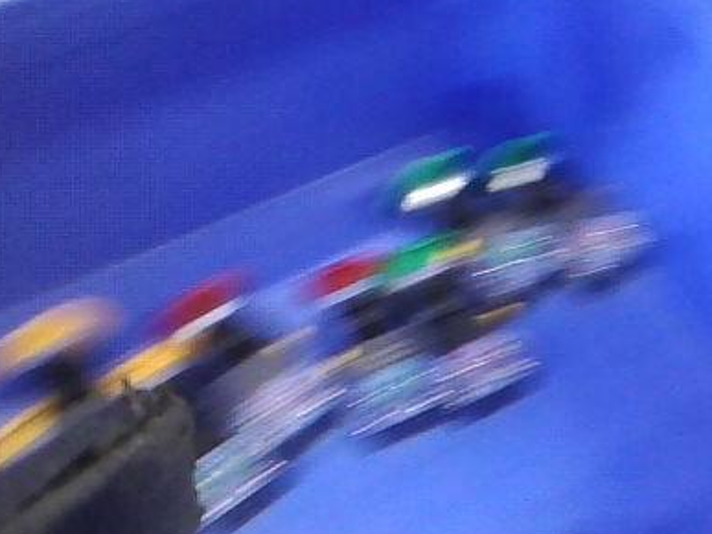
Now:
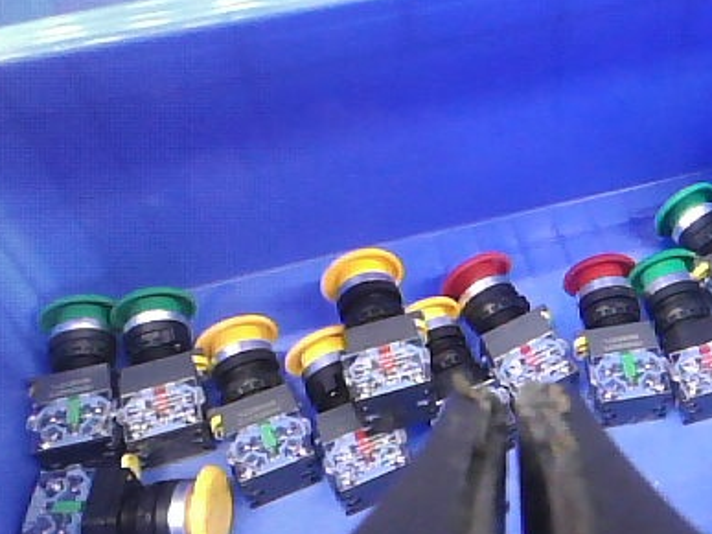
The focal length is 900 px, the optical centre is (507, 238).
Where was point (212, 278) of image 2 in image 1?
out of view
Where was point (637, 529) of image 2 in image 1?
on the gripper
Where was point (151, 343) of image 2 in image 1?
out of view
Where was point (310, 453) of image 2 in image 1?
out of view
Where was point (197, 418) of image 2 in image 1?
out of view
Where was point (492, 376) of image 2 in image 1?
[237, 433]
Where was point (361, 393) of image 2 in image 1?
hidden
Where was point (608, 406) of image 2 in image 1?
[376, 436]
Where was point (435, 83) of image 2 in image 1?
[82, 102]
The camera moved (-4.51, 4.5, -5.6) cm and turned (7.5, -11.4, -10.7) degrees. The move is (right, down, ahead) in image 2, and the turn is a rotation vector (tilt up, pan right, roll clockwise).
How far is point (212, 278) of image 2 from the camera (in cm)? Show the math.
Match in image 1: out of view, so can't triangulate
Depth ≈ 47.0 cm
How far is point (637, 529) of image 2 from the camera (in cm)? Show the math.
Match in image 1: it moves with the camera, so can't triangulate
Depth ≈ 8.3 cm
